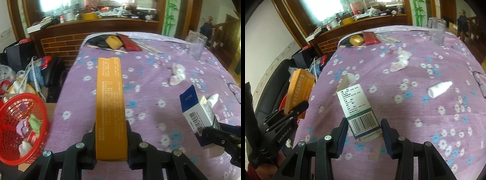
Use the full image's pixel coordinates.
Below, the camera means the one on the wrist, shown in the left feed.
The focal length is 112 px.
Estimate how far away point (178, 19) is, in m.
0.736
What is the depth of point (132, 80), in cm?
33.6
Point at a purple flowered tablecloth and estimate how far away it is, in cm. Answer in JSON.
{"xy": [149, 86], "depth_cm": 31.9}
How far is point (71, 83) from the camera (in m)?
0.327
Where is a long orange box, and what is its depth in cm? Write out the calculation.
Position in the image: (111, 104)
Opposite edges: (95, 109), (124, 109)
Span in pixels = 124 − 95 = 29 px
True span ≈ 2.3 cm
Depth = focal length × true span ÷ span in pixels = 112 × 2.3 ÷ 29 = 8.9 cm
